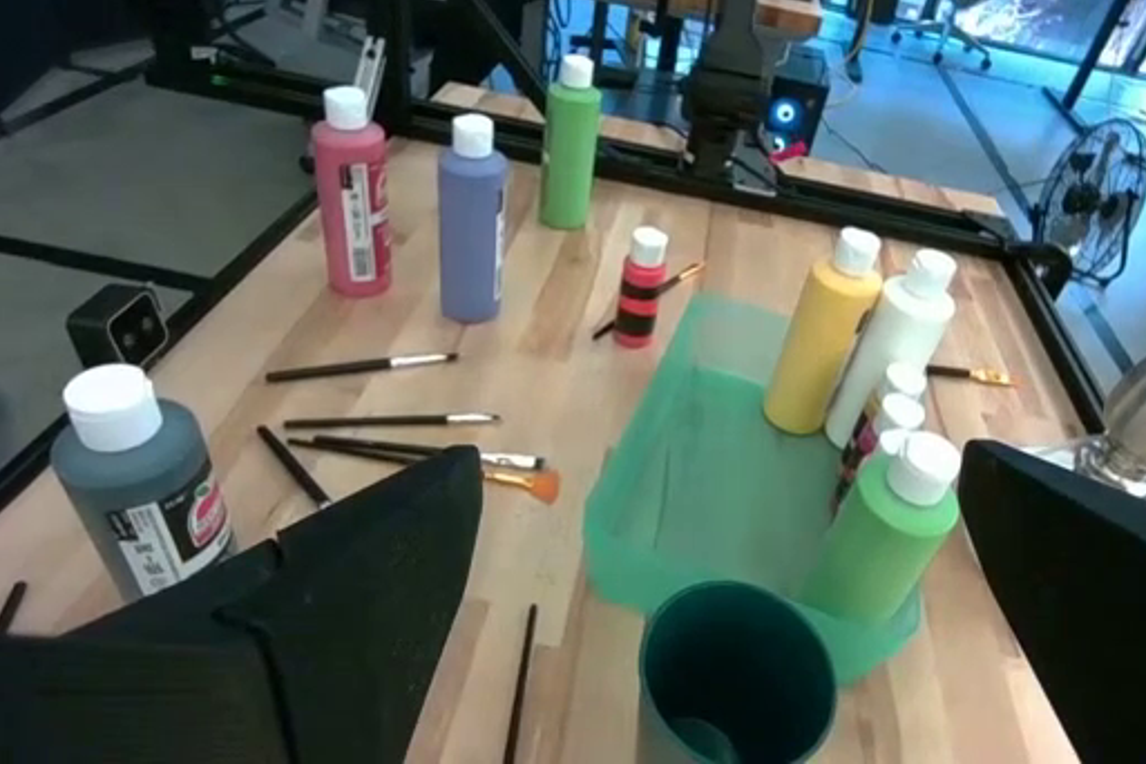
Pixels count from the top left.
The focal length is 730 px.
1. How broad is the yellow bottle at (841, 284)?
42 millimeters
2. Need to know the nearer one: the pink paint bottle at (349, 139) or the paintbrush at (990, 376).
the pink paint bottle
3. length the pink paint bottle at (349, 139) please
163 millimeters
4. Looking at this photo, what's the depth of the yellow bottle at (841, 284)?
474 millimeters
